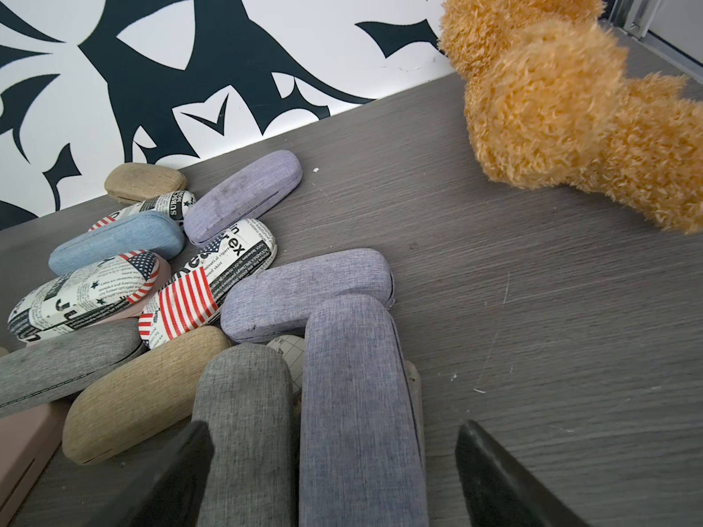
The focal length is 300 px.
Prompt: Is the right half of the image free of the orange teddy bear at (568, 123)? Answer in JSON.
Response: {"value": "no"}

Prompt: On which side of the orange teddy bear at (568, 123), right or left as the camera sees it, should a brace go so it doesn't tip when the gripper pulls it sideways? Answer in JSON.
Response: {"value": "left"}

